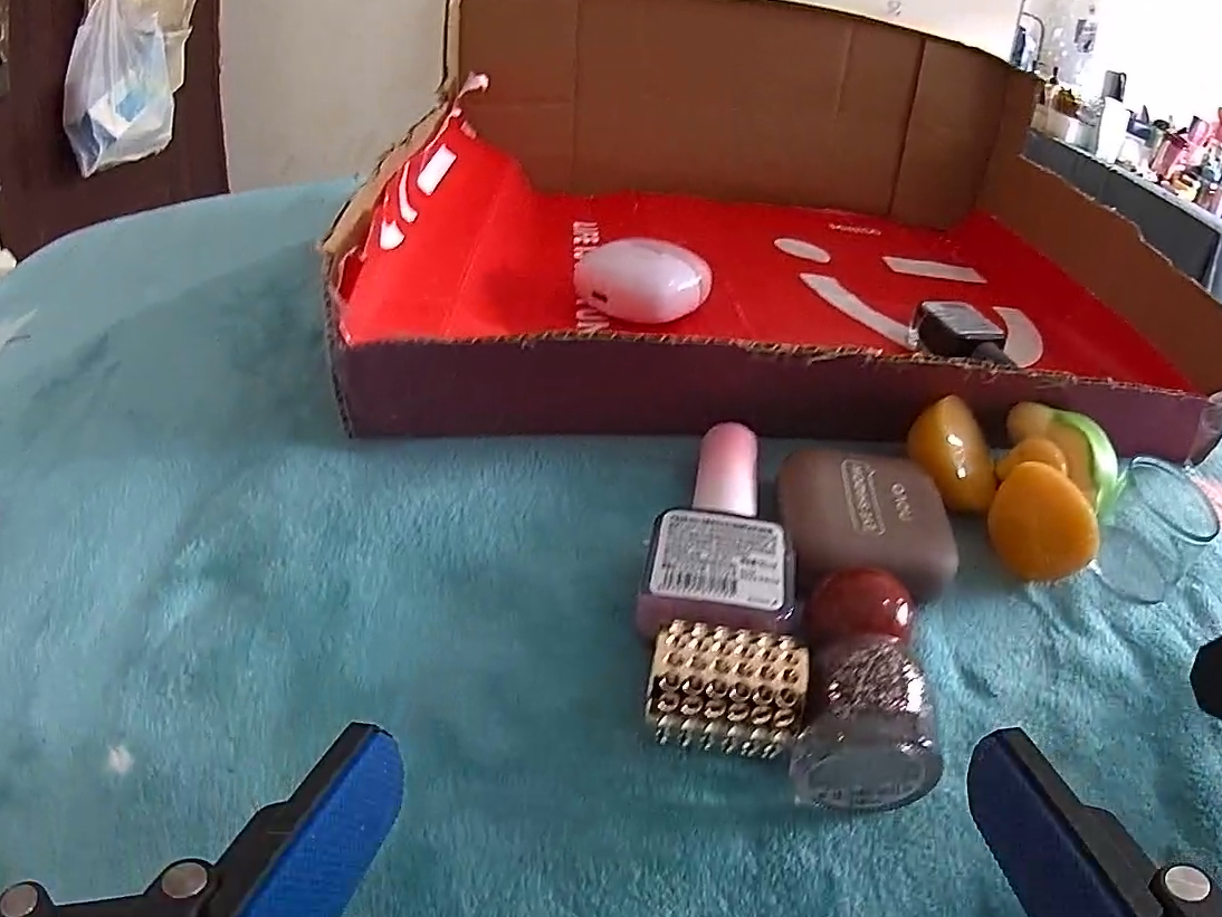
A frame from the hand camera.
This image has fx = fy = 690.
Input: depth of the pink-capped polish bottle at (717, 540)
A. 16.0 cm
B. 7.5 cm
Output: A
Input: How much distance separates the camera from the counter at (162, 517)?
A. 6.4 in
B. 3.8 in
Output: A
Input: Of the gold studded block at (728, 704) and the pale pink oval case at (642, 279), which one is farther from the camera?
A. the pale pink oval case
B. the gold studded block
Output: A
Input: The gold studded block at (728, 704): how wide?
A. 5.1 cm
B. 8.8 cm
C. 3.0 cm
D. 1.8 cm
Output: C
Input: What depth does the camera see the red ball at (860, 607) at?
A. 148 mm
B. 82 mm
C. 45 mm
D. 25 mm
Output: A
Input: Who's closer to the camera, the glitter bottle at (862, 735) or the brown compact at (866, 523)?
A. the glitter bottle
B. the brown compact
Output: A
